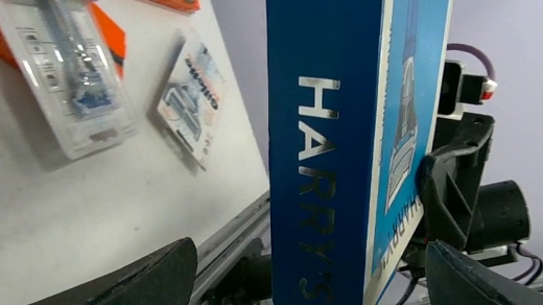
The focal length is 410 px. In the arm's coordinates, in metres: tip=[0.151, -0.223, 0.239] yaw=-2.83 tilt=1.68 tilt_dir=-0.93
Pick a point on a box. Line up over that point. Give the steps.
Box: at (359, 12)
Spot straight below the gripper: (312, 246)
Error right in the image ≈ -0.071 m (measured in the arm's xy plane; from this camera angle, the point appears right of the landing spot)
Error up in the image ≈ -0.008 m (measured in the arm's xy plane; from this camera angle, the point appears above the landing spot)
Image right, in the arm's axes = (cos(yaw), sin(yaw)) = (cos(-2.83), sin(-2.83)) = (-0.952, -0.307)
Image up, in the arm's axes = (-sin(yaw), cos(yaw)) = (0.307, -0.952)
Move = error right · image right + error up · image up = -0.071 · (-0.952, -0.307) + (-0.008) · (0.307, -0.952) = (0.065, 0.029) m
Goal = tip + move = (0.151, -0.223) + (0.065, 0.029) = (0.216, -0.194) m
Distance to move = √(0.065² + 0.029²) = 0.071 m
Already lined up (within 0.02 m)? 0.071 ≥ 0.02, so no
